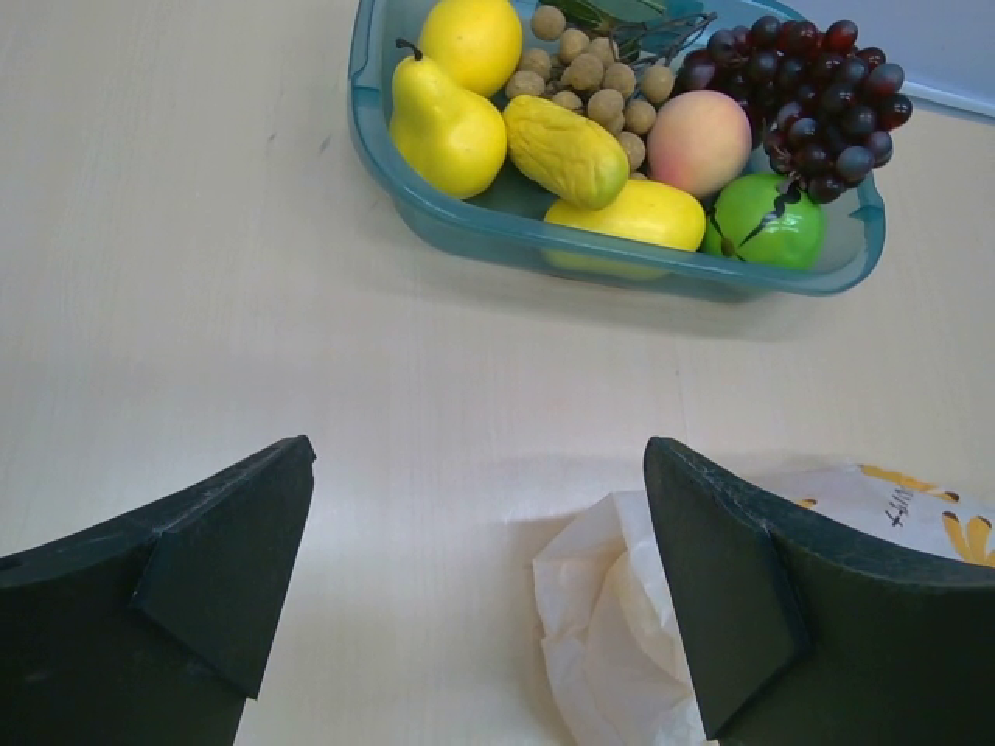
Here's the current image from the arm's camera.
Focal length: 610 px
Input: how far ahead of the gripper tips is the green apple along its axis
Use cm.
Output: About 24.7 centimeters.
Input: teleop check: sideways distance from claw to the round yellow fruit at column 655, row 213? Use cm.
Output: That's 10.4 centimeters right.
Input: Estimate the distance from the fingertips to the yellow pear at column 446, row 131. Use cm.
Output: Roughly 26.2 centimeters.
Input: Please say if the green apple is on the left or right of the tool.
Output: That's right.
Input: Along the approach direction, how far must the gripper still advance to reach the round yellow fruit at column 655, row 213? Use cm.
Output: It's 24.4 centimeters.
